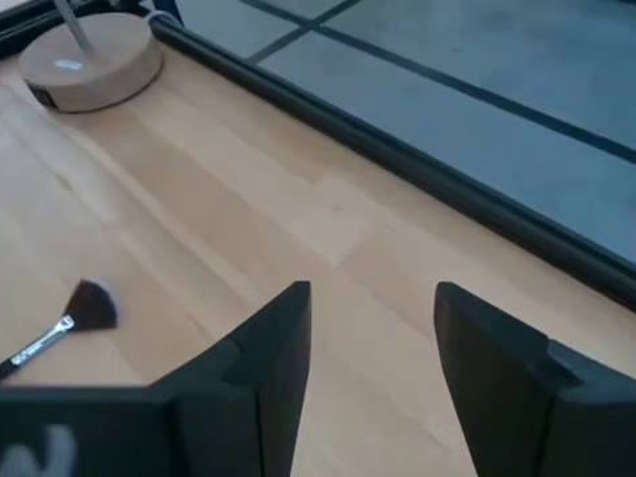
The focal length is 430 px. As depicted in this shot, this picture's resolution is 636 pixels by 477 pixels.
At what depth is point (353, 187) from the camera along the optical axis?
14.11 inches

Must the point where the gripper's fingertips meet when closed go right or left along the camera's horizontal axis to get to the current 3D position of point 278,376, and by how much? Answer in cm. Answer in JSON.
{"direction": "left", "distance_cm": 2.0}

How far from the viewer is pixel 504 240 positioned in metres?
0.316

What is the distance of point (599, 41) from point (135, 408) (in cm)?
254.3

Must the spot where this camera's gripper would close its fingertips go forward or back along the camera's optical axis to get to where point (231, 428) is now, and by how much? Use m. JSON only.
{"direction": "back", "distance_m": 0.060}

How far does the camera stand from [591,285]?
0.940 ft

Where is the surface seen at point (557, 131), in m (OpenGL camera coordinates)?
(0.927, 0.414, -1.643)

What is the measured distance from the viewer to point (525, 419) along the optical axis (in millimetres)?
67

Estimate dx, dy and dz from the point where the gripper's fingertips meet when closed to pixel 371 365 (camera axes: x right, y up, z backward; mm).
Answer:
(20, -60, -159)

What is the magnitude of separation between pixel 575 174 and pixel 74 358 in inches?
65.25

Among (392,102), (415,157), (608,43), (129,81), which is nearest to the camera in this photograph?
(415,157)

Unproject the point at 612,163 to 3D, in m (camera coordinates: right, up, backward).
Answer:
(1.067, 0.271, -1.525)

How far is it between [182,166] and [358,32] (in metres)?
2.045

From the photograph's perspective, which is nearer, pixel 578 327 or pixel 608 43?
pixel 578 327

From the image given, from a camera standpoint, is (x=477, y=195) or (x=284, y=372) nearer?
(x=284, y=372)

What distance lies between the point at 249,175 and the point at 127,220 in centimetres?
10.6

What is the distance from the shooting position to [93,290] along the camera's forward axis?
31.5cm

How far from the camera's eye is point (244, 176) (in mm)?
376

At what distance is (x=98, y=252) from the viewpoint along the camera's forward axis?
1.113 feet

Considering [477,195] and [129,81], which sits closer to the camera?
[477,195]

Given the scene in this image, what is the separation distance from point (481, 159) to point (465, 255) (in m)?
1.402

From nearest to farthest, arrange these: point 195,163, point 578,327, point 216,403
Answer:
point 216,403 < point 578,327 < point 195,163

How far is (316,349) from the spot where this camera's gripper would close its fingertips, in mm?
177

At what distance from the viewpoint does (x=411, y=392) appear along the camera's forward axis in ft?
0.840

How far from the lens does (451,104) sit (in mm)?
1786

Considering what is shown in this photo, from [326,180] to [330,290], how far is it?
107 mm

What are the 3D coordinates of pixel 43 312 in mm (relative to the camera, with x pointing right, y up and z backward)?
(-196, -53, -311)
